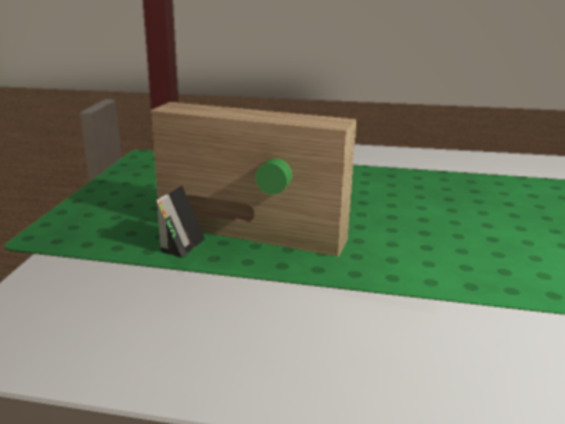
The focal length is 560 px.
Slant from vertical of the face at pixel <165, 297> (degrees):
90 degrees
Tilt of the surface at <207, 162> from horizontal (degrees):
90 degrees
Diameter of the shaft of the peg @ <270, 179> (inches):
1.1 in
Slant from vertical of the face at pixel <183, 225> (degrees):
24 degrees
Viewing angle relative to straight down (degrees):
66 degrees
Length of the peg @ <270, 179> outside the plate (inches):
0.6 in
